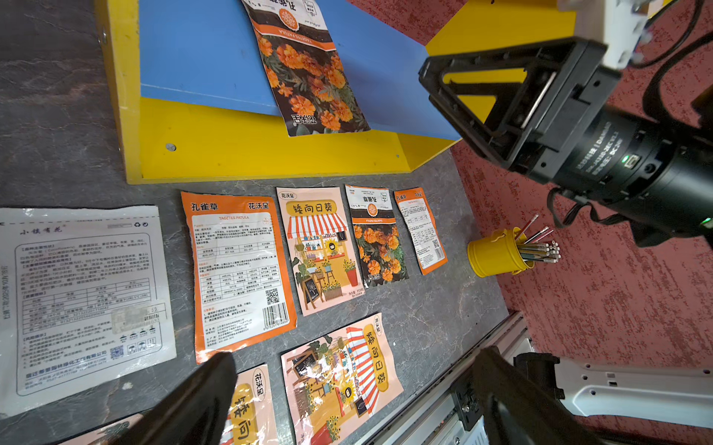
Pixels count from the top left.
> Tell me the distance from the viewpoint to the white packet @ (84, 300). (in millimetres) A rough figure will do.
213 millimeters
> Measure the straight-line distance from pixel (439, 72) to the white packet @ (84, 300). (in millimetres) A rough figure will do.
327 millimeters
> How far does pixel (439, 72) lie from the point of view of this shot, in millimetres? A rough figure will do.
161 millimeters
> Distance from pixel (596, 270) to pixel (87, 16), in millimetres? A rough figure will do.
996 millimeters
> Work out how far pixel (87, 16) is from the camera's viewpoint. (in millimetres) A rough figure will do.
285 millimeters
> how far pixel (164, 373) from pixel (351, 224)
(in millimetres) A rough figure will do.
293 millimeters
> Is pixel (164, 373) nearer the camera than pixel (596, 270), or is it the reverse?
pixel (164, 373)
